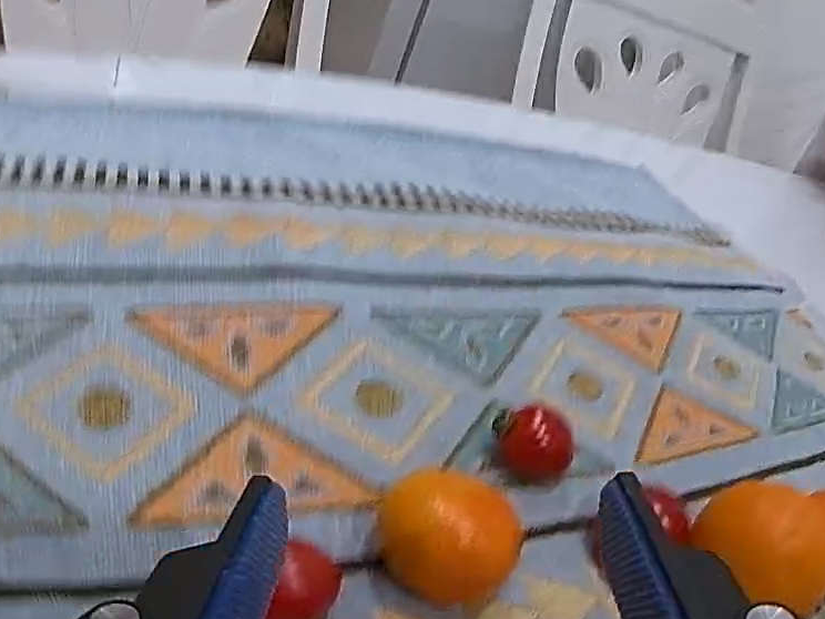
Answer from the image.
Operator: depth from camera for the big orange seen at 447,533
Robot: Around 18.9 cm
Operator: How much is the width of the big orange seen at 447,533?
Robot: Around 4.4 cm
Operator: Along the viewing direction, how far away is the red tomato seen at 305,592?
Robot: Around 17.0 cm
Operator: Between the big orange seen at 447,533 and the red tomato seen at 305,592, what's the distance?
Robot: Around 4.4 cm
